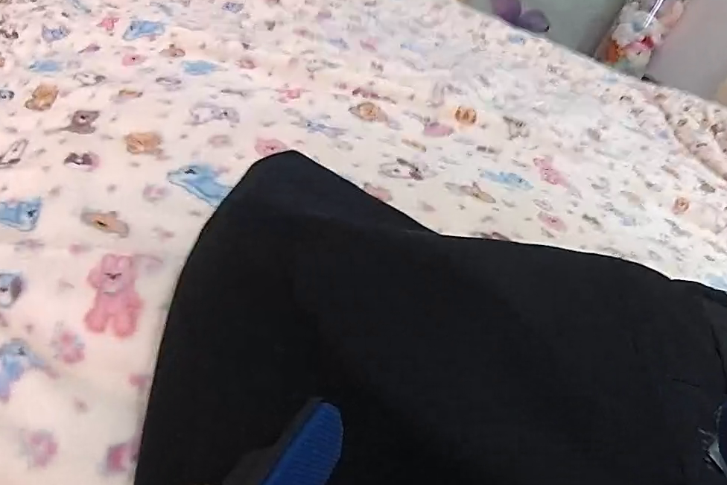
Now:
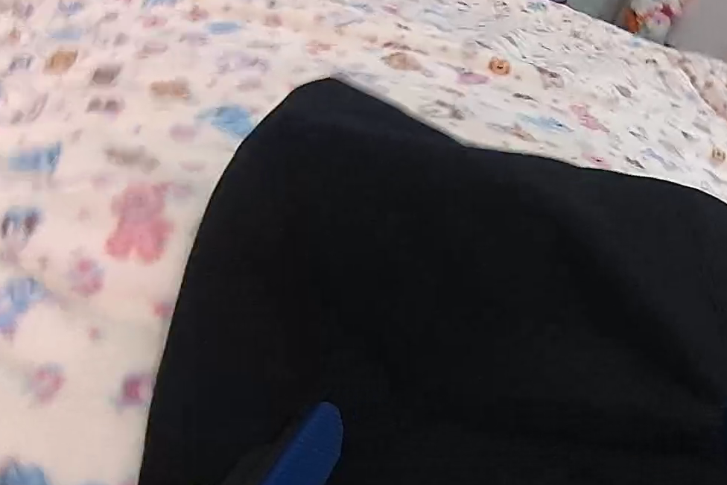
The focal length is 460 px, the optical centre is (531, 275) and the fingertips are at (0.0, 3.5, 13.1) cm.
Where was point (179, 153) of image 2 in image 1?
[152, 217]
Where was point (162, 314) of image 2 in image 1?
[141, 386]
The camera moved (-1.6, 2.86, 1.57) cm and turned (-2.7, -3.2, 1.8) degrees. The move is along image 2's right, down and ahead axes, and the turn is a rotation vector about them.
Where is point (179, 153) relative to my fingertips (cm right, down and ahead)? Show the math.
Same point in image 1: (152, 217)
Lens distortion: too large to triangulate
Depth ≈ 17.9 cm
Right of the camera ≈ -18.1 cm
Down from the camera ≈ -6.3 cm
Offset = (right, down, depth) − fingertips = (-18.1, -6.3, 17.9) − (0.0, 3.5, 13.1) = (-18.1, -9.8, 4.8) cm
Between the fingers? no
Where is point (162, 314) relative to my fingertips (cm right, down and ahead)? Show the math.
Same point in image 1: (141, 386)
Lens distortion: too large to triangulate
Depth ≈ 12.0 cm
Right of the camera ≈ -12.7 cm
Down from the camera ≈ 1.3 cm
Offset = (right, down, depth) − fingertips = (-12.7, 1.3, 12.0) − (0.0, 3.5, 13.1) = (-12.7, -2.2, -1.1) cm
Between the fingers? no
